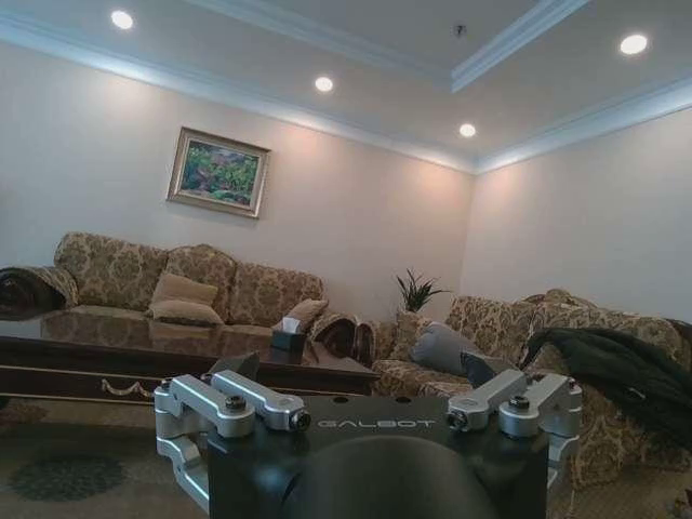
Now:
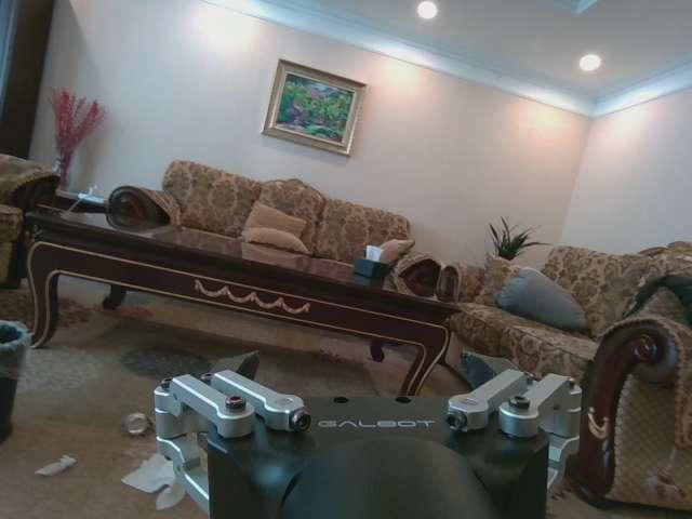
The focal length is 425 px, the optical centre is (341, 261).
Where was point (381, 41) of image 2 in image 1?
[282, 110]
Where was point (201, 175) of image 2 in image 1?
[100, 247]
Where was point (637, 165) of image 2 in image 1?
[515, 217]
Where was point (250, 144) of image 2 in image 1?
[154, 211]
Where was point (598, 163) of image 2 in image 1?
[484, 215]
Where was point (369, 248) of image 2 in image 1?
[285, 319]
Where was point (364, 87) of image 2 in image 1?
[269, 152]
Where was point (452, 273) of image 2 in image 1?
[366, 330]
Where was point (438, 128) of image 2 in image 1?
[342, 188]
